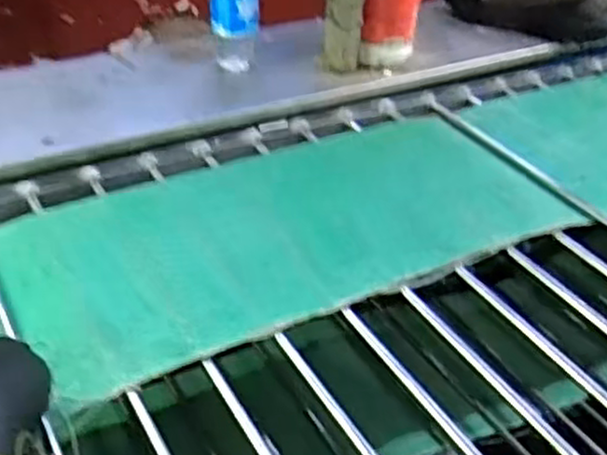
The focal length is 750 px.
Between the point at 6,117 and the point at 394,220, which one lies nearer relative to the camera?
the point at 394,220

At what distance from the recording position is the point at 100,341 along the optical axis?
2.164ft

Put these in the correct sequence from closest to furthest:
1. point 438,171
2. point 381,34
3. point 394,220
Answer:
point 394,220
point 438,171
point 381,34

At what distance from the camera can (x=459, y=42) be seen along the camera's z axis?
118.9 centimetres

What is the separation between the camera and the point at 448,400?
1054mm

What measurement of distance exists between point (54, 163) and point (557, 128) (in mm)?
662

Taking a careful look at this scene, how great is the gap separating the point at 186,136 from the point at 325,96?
0.203m

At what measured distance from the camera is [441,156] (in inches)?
38.29

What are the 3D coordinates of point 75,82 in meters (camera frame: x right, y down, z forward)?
(-0.295, -0.187, 0.983)

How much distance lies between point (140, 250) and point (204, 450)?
1.071 ft

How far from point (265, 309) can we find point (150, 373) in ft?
0.407

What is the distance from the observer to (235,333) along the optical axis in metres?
0.671

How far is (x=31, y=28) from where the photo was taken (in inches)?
88.39

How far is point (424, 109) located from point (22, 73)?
0.539 m

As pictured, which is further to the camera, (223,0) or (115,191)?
(223,0)

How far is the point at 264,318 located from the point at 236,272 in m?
0.073

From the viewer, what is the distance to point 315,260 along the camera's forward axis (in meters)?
0.759

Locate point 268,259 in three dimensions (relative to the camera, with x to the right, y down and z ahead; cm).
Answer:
(-3.6, 3.3, 75.8)

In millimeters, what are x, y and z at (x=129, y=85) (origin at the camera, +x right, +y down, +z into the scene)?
(-230, -187, 999)

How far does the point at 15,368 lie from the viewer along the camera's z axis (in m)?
0.531

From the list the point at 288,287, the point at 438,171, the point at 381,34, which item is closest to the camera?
the point at 288,287

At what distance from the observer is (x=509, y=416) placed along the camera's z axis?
1.219m

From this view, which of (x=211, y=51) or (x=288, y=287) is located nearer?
(x=288, y=287)
